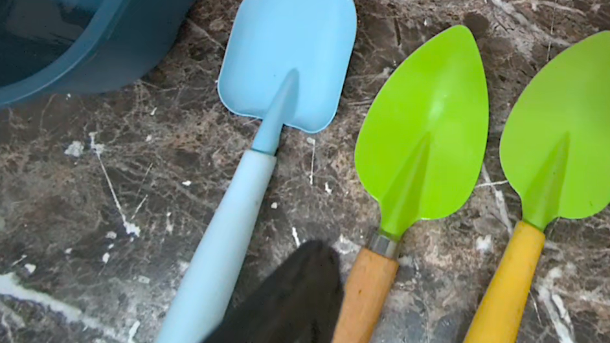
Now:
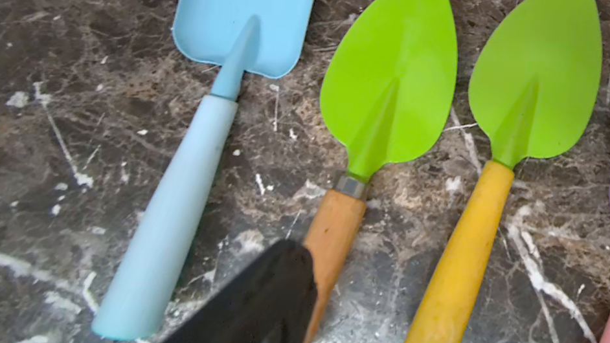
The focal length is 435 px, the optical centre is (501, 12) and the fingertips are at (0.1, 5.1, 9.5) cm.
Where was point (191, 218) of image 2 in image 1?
[231, 272]
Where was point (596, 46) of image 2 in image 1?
out of view
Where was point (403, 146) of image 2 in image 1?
[435, 203]
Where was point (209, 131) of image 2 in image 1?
[250, 185]
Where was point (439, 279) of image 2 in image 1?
[470, 342]
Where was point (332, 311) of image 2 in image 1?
out of view
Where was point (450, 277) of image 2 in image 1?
[481, 340]
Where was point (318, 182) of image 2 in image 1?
[351, 237]
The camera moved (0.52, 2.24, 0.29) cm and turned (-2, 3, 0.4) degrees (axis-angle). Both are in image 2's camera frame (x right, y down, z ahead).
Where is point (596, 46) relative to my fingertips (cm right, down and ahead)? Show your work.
Match in image 1: out of view, so can't triangulate
Depth by eye ≈ 25.6 cm
Right of the camera = (x − centre x) × depth / focal length = (596 − 501) × 25.6 / 435 = 5.6 cm
Down from the camera = (y − centre y) × depth / focal length = (46 − 12) × 25.6 / 435 = 2.0 cm
Offset = (right, down, depth) − fingertips = (5.6, 2.0, 25.6) − (0.1, 5.1, 9.5) = (5.5, -3.1, 16.1) cm
Is that point where the fingertips would close? no
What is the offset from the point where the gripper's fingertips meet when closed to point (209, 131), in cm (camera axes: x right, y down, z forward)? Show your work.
Match in image 1: (250, 185)
Lens distortion: small, but non-square pixels can throw off triangulation
Depth by eye ≈ 22.6 cm
Right of the camera ≈ -15.2 cm
Down from the camera ≈ 5.8 cm
Offset = (right, down, depth) − fingertips = (-15.2, 5.8, 22.6) − (0.1, 5.1, 9.5) = (-15.3, 0.7, 13.1) cm
Is that point where the fingertips would close? no
